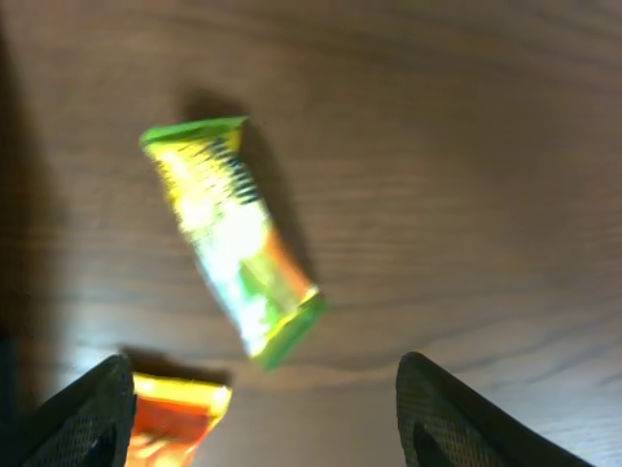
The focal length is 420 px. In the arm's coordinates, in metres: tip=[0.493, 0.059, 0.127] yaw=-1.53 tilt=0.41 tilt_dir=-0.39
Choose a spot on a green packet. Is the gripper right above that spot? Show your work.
Green packet: at (232, 234)
Where the gripper would land: (215, 281)
Offset right in the image ≈ 0.005 m
Offset up in the image ≈ 0.029 m
Image right, in the arm's axes = (cos(yaw), sin(yaw)) = (cos(-1.53), sin(-1.53)) = (0.041, -0.999)
Image up, in the arm's axes = (-sin(yaw), cos(yaw)) = (0.999, 0.041)
Move = offset right × image right + offset up × image up = 0.005 × (0.041, -0.999) + 0.029 × (0.999, 0.041) = (0.029, -0.004) m
Goal = tip + move = (0.493, 0.059) + (0.029, -0.004) = (0.522, 0.055) m
Length of the move = √(0.029² + (-0.004)²) = 0.029 m
Lined up (within 0.02 m)? 0.029 ≥ 0.02, so no
